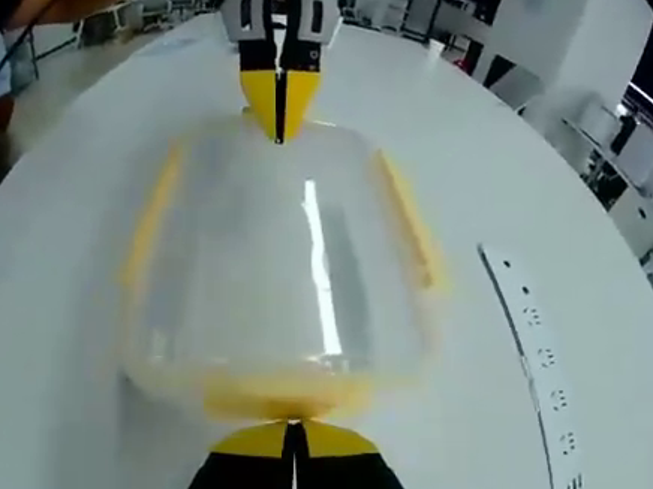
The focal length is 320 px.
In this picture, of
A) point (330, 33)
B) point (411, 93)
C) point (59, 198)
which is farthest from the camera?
point (411, 93)

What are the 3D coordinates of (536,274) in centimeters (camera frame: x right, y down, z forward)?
(24.7, 2.6, 30.8)

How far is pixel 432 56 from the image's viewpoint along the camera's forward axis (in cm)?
120.4

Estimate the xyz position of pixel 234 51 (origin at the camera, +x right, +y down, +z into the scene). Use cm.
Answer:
(-20.8, -48.4, 64.9)

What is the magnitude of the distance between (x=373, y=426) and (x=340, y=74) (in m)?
0.663

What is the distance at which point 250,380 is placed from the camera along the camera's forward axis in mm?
176

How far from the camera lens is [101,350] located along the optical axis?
0.158 metres

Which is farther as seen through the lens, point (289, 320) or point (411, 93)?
point (411, 93)

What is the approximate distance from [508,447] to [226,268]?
25.4 centimetres

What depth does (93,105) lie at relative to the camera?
38.4cm

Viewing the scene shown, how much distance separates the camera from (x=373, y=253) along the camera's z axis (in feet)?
0.873

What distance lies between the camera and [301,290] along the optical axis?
8.84 inches

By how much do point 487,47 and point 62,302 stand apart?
377.5cm

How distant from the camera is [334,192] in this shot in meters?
0.309

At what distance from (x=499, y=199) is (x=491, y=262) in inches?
5.89

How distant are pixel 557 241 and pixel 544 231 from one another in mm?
29

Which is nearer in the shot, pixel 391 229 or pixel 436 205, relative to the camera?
pixel 391 229

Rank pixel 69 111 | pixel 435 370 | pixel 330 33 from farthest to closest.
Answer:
1. pixel 69 111
2. pixel 435 370
3. pixel 330 33

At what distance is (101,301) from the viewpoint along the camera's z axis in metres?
0.181

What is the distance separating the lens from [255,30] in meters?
0.161

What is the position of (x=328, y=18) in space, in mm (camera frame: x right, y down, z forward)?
(6, -149, 168)

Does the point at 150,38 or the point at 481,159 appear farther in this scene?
the point at 150,38

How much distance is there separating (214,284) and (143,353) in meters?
0.071
